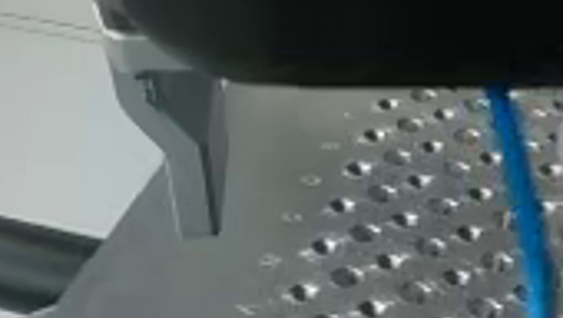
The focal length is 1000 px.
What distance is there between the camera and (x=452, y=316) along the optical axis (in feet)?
0.907

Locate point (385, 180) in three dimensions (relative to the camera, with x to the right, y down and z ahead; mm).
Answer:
(34, 7, 324)

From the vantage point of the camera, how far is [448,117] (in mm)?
354

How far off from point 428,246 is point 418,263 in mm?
11

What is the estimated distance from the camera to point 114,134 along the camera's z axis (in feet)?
4.930

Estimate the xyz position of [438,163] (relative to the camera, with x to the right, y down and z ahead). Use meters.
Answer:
(0.052, 0.002, 0.331)

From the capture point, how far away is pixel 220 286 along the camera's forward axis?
28.5 centimetres

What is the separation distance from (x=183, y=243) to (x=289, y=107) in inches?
3.11

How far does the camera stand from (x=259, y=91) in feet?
1.195

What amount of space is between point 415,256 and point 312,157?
5.6 centimetres

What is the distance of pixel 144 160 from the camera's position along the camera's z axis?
145.7 centimetres

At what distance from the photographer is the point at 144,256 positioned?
295 mm

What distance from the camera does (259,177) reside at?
1.066 feet

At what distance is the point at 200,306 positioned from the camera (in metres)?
0.279

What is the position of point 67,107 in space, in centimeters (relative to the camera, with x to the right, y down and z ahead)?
(-32.7, -7.9, 155.6)

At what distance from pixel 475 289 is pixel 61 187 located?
1.178 meters
